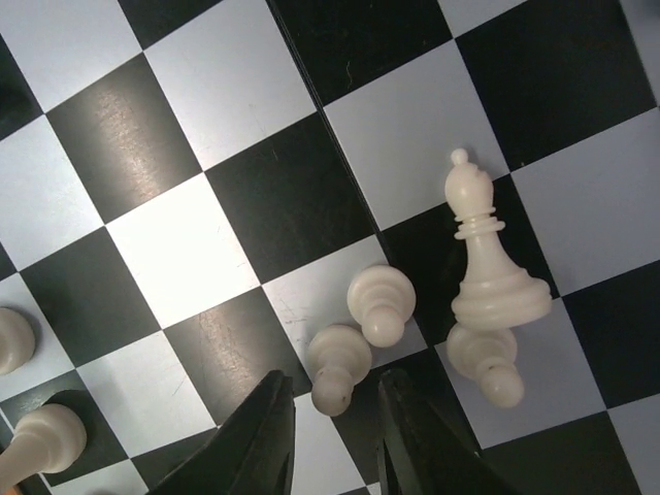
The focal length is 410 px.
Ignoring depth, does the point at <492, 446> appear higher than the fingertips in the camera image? No.
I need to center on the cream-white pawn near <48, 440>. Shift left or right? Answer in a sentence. For the cream-white pawn near <48, 440>, it's left.
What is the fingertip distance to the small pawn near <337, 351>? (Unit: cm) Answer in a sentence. I'd put it at 1 centimetre.
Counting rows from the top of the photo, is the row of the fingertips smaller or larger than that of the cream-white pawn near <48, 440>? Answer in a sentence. The row number is smaller for the fingertips.
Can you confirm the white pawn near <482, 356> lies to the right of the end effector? yes
